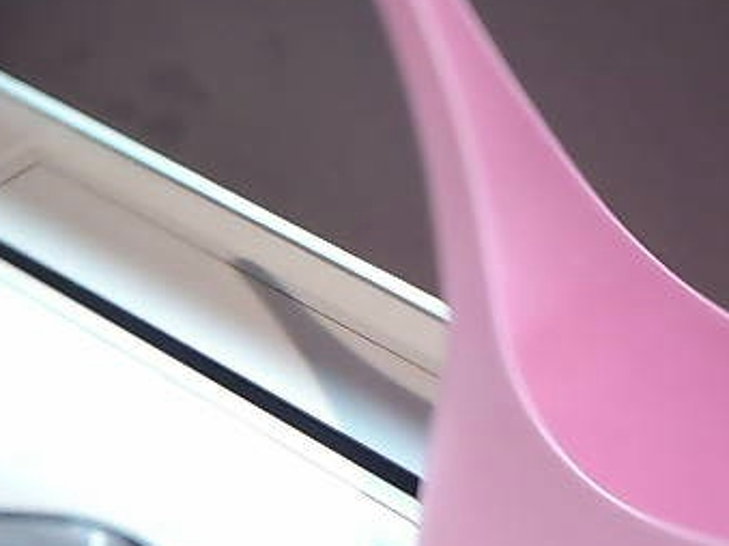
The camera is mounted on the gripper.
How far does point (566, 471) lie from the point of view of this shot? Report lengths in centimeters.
The camera is 29.2cm from point (566, 471).
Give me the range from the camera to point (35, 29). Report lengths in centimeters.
I'd say 63.8cm.
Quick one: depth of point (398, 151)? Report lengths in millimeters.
Around 565mm.
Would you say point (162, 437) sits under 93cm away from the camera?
Yes.
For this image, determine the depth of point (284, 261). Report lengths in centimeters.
Point (284, 261) sits about 62.5cm away.
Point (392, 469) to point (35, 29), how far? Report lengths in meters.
Roughly 0.371m in a straight line.
